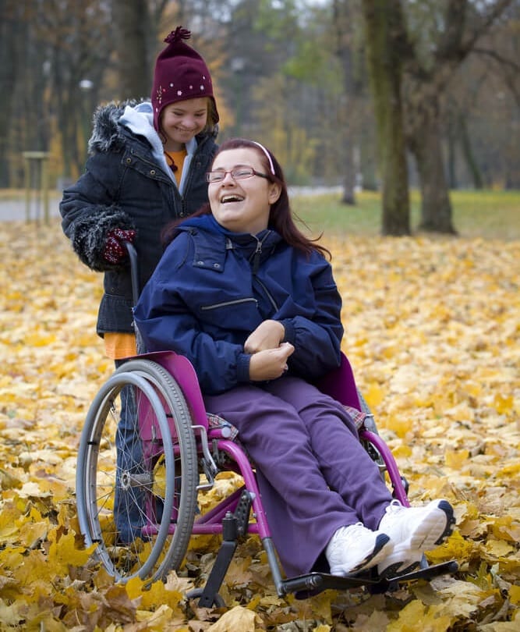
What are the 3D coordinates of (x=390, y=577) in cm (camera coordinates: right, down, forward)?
(36, 72, 260)

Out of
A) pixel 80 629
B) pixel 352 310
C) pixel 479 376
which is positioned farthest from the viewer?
pixel 352 310

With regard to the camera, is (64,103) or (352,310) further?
(64,103)

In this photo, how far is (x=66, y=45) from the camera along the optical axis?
30.7 metres

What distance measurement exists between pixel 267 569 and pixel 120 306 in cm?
109

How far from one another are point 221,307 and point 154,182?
2.35ft

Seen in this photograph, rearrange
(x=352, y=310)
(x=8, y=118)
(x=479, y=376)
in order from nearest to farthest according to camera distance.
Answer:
(x=479, y=376) < (x=352, y=310) < (x=8, y=118)

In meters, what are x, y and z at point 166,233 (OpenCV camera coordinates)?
(-0.31, -0.28, 3.15)

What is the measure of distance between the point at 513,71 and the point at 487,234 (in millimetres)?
3167

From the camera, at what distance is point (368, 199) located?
32094 mm

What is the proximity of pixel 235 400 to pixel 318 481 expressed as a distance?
0.38 m

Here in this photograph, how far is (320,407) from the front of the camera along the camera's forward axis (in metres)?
2.84

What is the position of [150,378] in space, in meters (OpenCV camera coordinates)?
(-0.33, 0.19, 2.83)

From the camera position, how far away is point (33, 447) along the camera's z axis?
453 cm

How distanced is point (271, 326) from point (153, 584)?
2.71 feet

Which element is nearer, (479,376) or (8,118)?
(479,376)

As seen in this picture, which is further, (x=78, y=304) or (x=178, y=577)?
(x=78, y=304)

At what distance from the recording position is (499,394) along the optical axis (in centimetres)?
539

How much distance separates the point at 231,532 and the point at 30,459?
1846 millimetres

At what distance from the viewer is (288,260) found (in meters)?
3.06

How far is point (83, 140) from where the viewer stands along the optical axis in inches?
1604

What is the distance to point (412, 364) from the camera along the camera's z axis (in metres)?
6.52

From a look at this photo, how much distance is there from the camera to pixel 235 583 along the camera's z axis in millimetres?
2912
